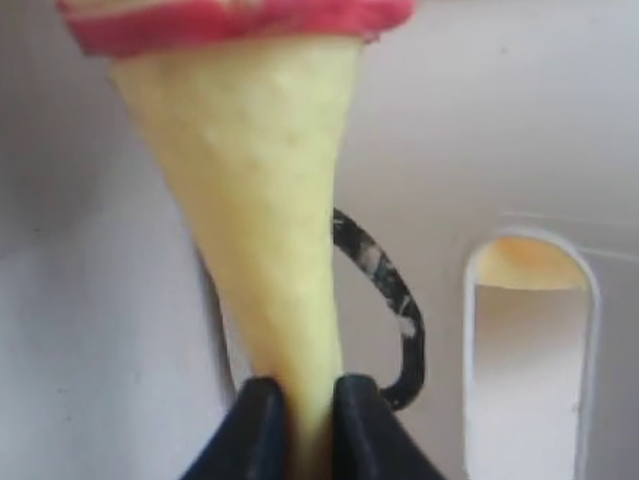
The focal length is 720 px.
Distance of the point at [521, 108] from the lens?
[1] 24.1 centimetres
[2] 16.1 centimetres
[2] 16.1 centimetres
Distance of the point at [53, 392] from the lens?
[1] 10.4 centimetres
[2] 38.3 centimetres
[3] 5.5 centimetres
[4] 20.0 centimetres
[4] 20.0 centimetres
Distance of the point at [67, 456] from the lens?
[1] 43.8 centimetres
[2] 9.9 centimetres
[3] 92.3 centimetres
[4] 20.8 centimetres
[4] 20.8 centimetres
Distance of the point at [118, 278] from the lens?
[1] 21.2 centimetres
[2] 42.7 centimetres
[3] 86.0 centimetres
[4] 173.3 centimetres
[1] 21.2 centimetres
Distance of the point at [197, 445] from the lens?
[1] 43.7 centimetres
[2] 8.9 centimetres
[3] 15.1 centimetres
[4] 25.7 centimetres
[4] 25.7 centimetres
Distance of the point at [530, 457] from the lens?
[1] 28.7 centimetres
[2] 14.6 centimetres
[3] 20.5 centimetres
[3] 20.5 centimetres
